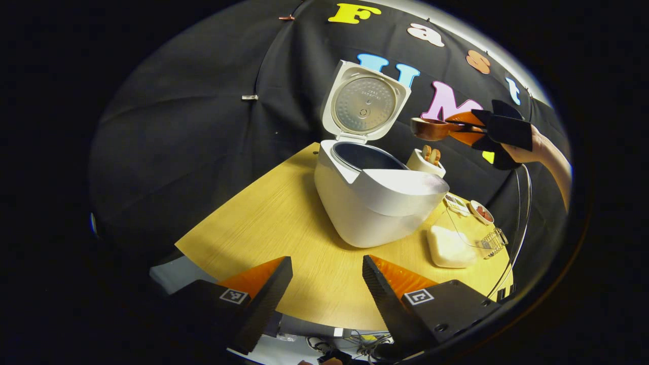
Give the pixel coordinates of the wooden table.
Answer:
[263,213]

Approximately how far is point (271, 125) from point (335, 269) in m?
0.841

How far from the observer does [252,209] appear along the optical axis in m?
0.357

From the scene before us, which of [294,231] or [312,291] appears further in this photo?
[294,231]

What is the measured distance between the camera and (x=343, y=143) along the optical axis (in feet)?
1.393

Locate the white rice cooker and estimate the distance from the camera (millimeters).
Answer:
[375, 203], 226 millimeters

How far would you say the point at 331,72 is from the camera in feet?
2.067

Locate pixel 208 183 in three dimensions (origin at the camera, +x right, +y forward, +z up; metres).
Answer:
(-0.593, 0.672, 0.014)

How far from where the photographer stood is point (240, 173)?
86.8 centimetres

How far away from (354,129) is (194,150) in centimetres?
66.0

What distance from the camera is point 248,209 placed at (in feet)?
1.151

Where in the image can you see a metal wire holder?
[494,238]

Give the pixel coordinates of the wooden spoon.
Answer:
(428, 128)

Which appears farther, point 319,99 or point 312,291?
point 319,99

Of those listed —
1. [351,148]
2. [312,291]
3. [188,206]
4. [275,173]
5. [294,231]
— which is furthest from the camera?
[188,206]

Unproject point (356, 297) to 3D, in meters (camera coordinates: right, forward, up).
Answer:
(0.057, 0.222, -0.228)

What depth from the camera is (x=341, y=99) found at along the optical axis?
35.8 centimetres

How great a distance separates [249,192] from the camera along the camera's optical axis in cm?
40.5

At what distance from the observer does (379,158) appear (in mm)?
458

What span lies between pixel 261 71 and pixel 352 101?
632mm

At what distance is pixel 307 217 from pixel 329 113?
0.303 m
